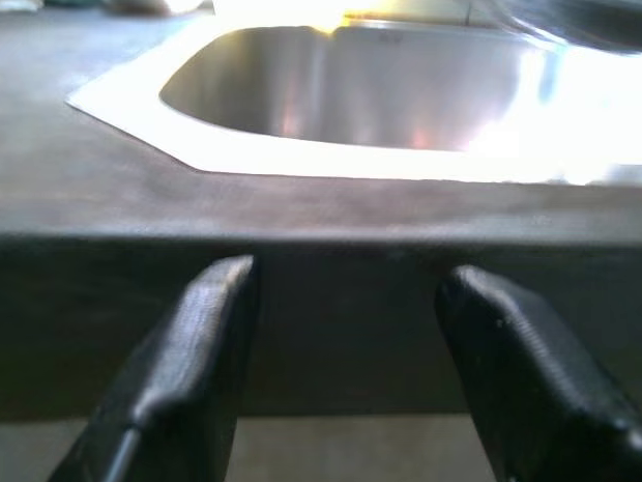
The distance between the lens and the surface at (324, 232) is 0.102m.
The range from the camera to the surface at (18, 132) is 0.146m.
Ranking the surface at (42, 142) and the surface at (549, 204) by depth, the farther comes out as the surface at (42, 142).
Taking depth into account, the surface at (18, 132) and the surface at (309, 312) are 0.121m apart.
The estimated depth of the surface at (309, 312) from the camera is 0.111m.
